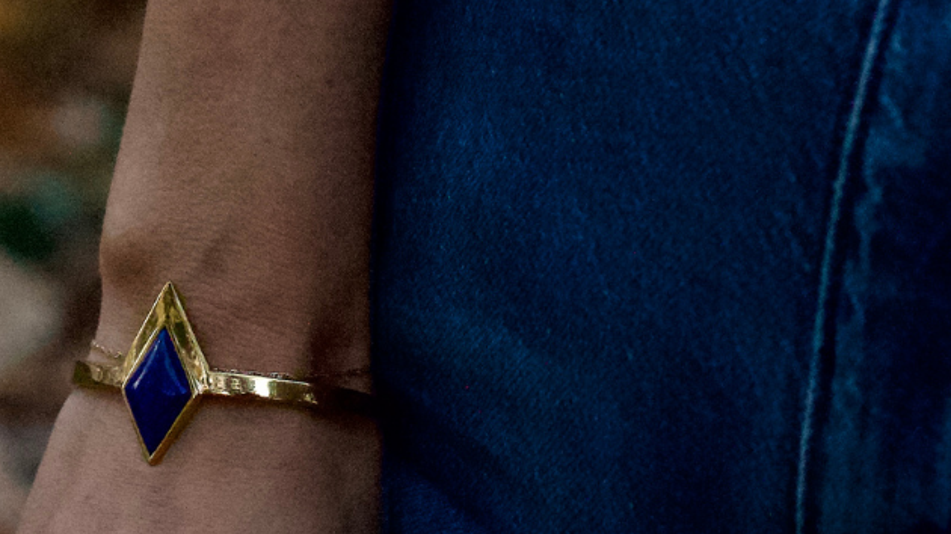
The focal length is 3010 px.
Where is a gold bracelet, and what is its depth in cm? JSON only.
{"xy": [192, 377], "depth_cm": 59.5}
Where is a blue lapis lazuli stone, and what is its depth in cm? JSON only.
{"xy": [157, 391], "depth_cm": 59.7}
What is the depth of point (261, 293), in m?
0.596
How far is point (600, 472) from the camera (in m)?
0.559
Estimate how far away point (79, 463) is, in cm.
60.6
